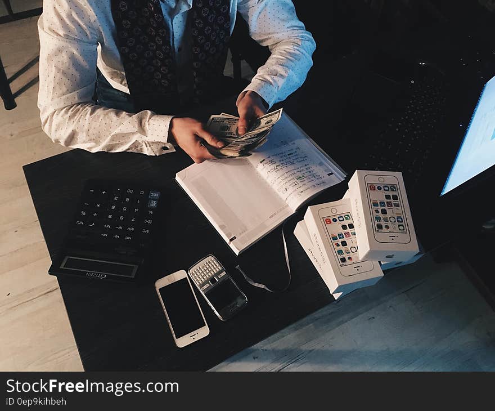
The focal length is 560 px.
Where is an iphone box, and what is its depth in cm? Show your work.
Position in the image: (339, 247)
Opposite edges: (320, 204), (357, 287)
Apparent size = √((357 - 320)² + (287 - 204)²) = 91 px
Actual size ≈ 14.4 cm
Depth = focal length · actual size / apparent size = 560 · 14.4 / 91 = 88.6 cm
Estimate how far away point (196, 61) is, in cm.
115.5
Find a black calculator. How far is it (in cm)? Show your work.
Position in the image: (111, 231)
Opposite edges: (73, 274), (151, 187)
Apparent size = √((151 - 73)² + (274 - 187)²) = 117 px
Actual size ≈ 19.2 cm
Depth = focal length · actual size / apparent size = 560 · 19.2 / 117 = 91.9 cm
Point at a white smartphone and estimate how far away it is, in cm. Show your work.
Position in the image: (181, 308)
Opposite edges: (169, 275), (193, 342)
Apparent size = √((193 - 169)² + (342 - 275)²) = 71 px
Actual size ≈ 11.3 cm
Depth = focal length · actual size / apparent size = 560 · 11.3 / 71 = 89.1 cm
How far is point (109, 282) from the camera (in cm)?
90.4
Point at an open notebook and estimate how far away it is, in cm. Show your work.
Position in the image: (260, 184)
Opposite edges: (201, 210), (327, 156)
Apparent size = √((327 - 201)² + (210 - 156)²) = 137 px
Actual size ≈ 23.7 cm
Depth = focal length · actual size / apparent size = 560 · 23.7 / 137 = 96.9 cm
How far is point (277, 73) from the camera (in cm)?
109.3
